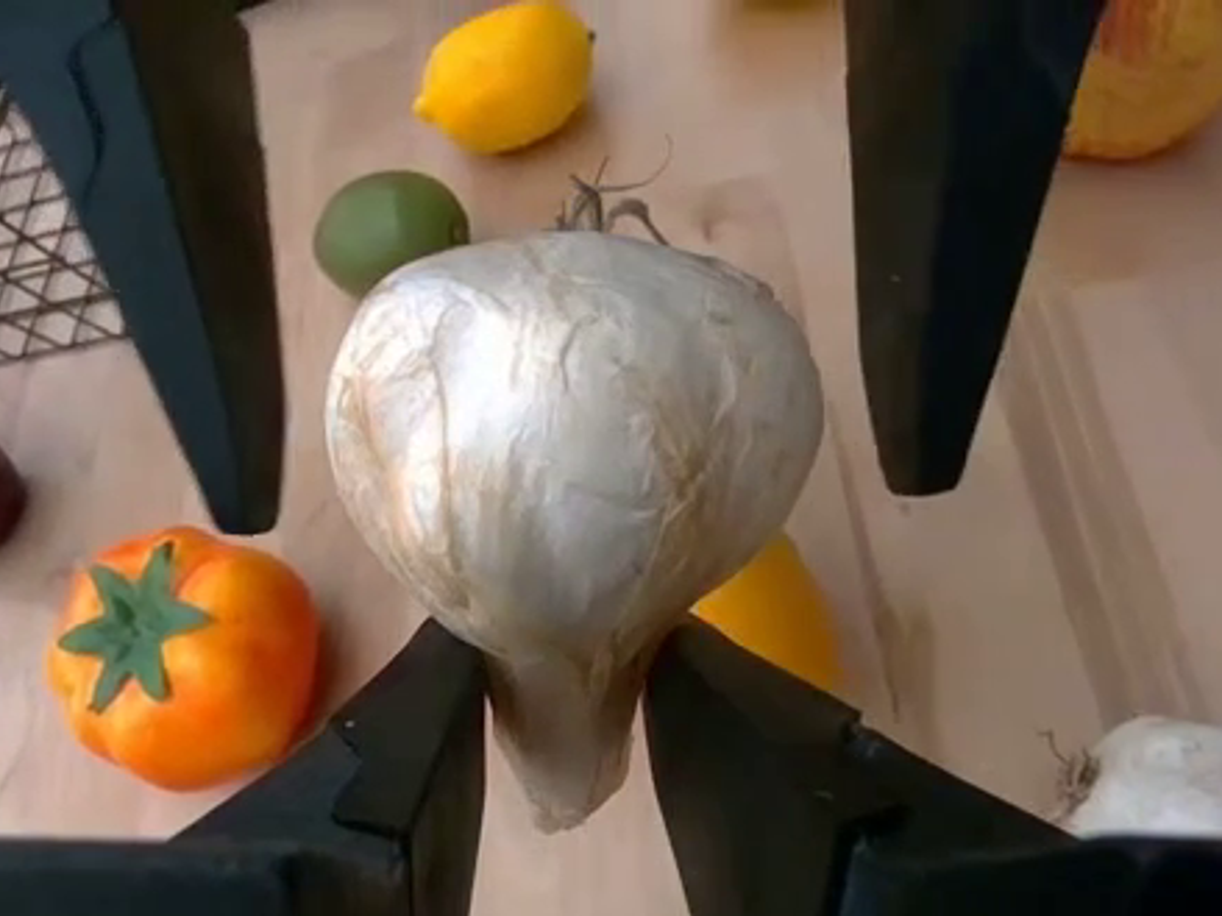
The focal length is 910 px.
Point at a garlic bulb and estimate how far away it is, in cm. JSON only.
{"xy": [577, 391], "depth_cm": 7.2}
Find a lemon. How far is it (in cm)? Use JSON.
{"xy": [510, 68], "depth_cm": 33.3}
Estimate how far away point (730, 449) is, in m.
0.076
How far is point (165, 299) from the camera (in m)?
0.090
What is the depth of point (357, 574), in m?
0.307
